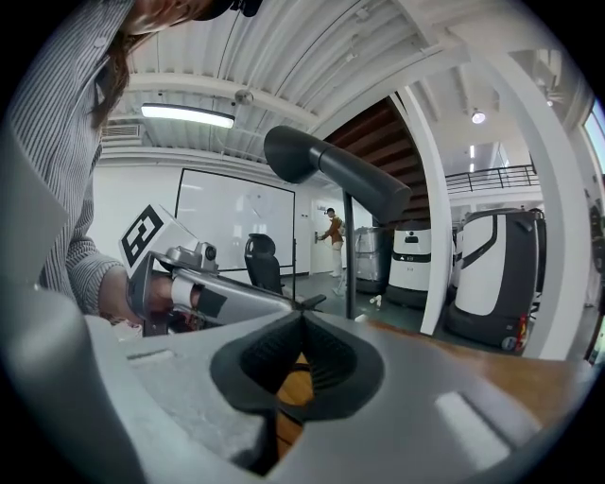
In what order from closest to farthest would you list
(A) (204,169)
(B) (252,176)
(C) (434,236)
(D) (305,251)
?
(C) (434,236), (A) (204,169), (B) (252,176), (D) (305,251)

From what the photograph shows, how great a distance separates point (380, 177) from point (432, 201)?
3.805 feet

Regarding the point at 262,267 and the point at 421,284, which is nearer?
the point at 262,267

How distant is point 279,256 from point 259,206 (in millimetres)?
597

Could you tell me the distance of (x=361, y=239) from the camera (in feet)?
7.464

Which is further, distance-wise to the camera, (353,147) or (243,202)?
(353,147)

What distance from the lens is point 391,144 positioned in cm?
162.9

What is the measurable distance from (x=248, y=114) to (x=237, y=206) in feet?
5.075

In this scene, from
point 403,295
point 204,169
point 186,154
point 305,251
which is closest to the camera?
point 403,295

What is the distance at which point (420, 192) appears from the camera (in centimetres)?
190.2

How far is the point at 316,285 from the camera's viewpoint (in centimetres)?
272.7

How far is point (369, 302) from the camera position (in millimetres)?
1795

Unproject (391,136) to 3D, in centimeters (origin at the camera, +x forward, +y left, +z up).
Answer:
(149.6, -120.2, 143.4)

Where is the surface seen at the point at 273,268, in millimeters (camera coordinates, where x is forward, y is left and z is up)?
(906, 194, -177)

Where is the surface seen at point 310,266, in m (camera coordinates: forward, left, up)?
(3.766, -0.188, -0.651)

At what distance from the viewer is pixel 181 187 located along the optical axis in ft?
3.173

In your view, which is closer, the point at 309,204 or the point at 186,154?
the point at 186,154

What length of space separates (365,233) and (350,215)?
2271 mm

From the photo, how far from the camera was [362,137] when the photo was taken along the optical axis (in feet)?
5.833

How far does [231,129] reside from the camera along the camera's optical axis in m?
1.834

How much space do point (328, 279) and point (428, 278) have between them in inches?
84.88

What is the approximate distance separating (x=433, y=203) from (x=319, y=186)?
3332mm

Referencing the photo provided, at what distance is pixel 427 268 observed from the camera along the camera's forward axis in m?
1.335
